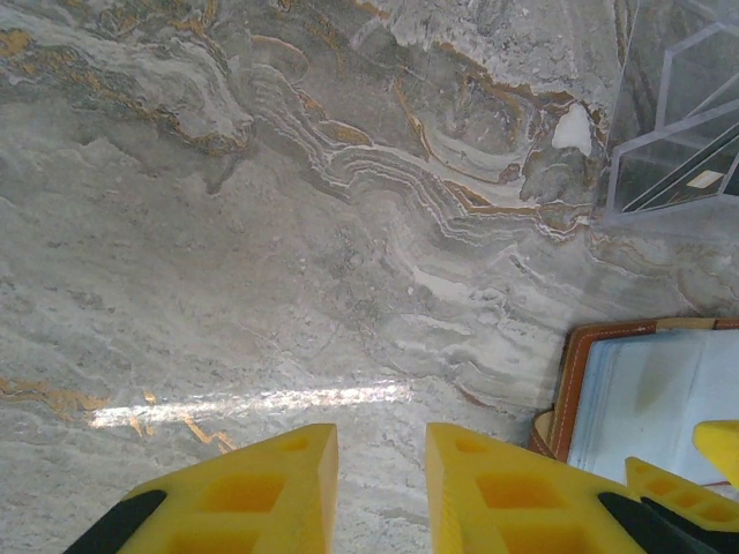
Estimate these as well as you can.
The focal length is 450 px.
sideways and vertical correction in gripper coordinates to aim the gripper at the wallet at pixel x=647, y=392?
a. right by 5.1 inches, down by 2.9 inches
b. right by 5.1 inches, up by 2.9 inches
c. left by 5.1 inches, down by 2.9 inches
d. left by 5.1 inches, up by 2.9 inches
a. right by 5.1 inches, down by 2.9 inches
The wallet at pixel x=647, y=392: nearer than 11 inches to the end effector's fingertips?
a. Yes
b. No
a. Yes
